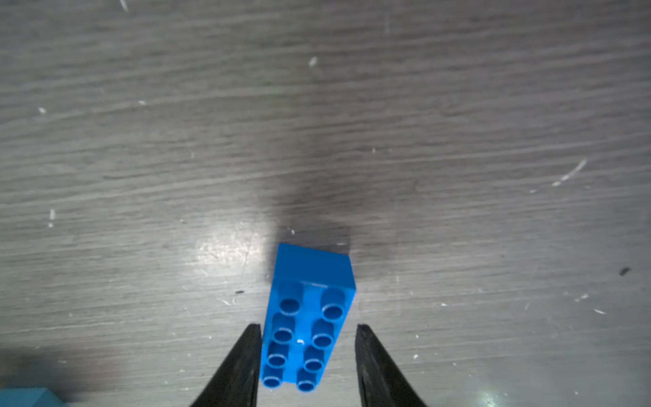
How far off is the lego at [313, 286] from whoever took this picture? approximately 8.5 centimeters
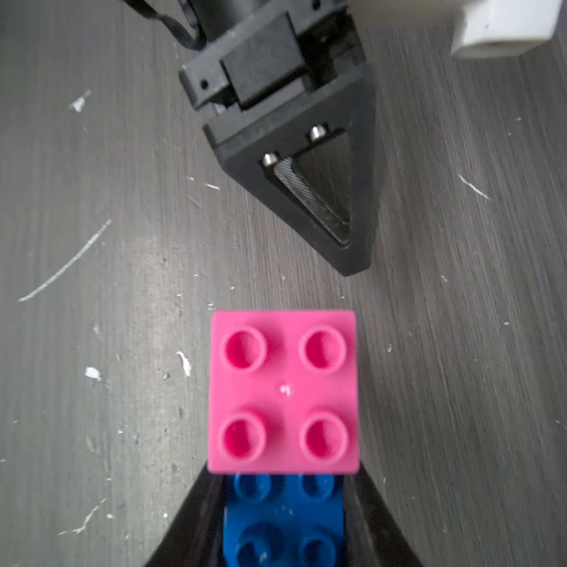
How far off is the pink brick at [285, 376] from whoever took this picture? approximately 7.2 centimeters
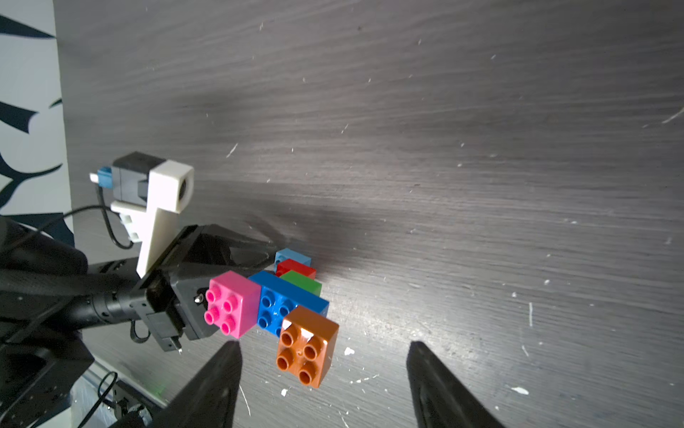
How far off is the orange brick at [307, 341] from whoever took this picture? approximately 14.2 centimeters
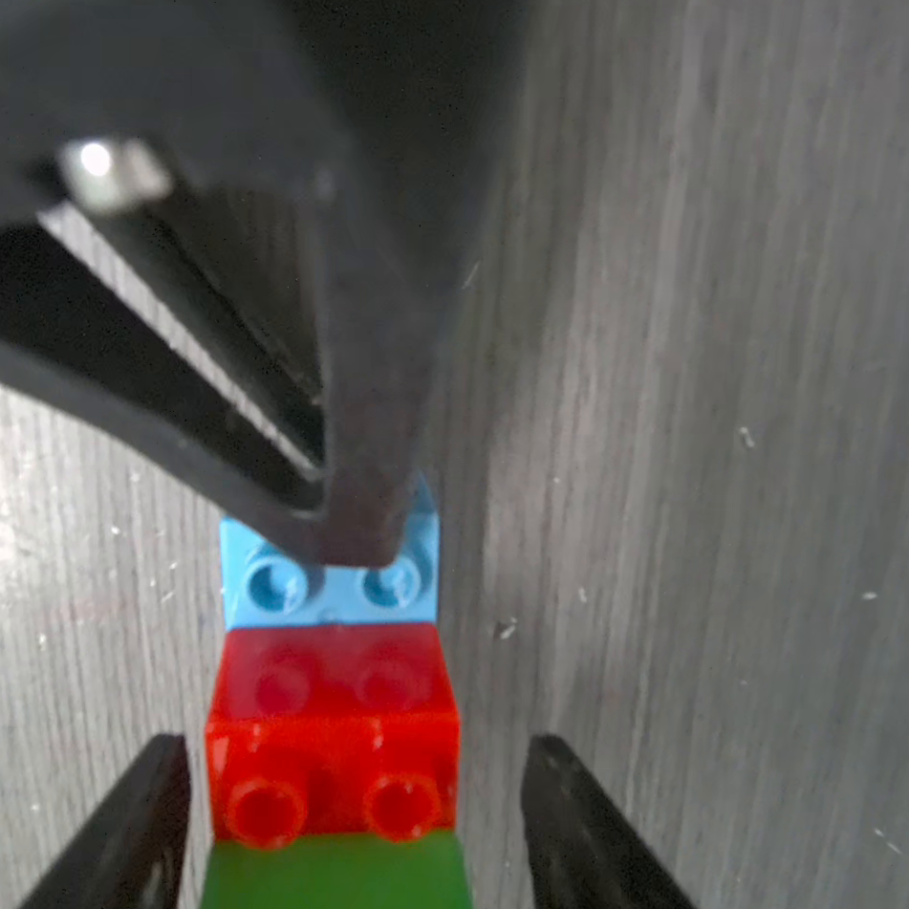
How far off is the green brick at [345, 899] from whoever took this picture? approximately 7.2 centimeters
